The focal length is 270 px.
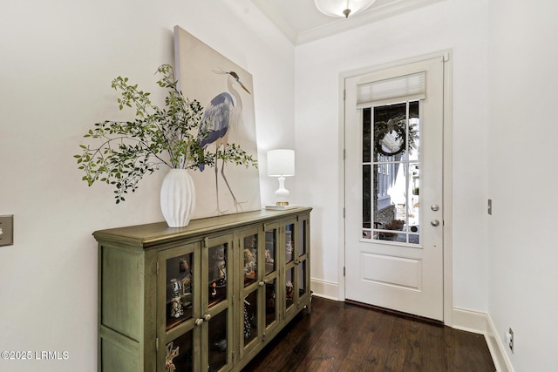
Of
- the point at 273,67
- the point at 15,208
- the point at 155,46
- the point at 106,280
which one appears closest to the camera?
the point at 15,208

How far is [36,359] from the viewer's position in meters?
1.15

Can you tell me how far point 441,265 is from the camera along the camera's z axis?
8.00 ft

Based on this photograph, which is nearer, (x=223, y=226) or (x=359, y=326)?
(x=223, y=226)

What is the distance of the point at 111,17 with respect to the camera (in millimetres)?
1409

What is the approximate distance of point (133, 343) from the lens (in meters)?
1.18

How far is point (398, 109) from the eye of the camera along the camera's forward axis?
2631 millimetres

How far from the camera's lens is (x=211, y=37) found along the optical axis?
2049 millimetres

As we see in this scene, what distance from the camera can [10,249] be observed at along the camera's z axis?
3.56 feet

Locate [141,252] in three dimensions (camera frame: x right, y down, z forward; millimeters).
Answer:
(-591, 285, 1152)

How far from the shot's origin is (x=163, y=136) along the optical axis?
4.59ft

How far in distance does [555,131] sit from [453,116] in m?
1.44

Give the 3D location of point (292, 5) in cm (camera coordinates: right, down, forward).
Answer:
(13, -177, 262)

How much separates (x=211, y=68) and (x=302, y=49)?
1667mm

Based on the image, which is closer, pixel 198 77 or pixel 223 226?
pixel 223 226

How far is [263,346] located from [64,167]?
5.33 ft

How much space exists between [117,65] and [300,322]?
237cm

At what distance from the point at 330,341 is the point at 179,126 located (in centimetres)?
196

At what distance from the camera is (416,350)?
2031 mm

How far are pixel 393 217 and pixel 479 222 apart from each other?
27.1 inches

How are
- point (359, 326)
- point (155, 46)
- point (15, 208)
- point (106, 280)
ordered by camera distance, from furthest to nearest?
1. point (359, 326)
2. point (155, 46)
3. point (106, 280)
4. point (15, 208)

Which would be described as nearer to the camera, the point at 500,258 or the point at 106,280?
the point at 106,280

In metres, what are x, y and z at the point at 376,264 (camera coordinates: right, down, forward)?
(0.99, 0.80, 2.74)
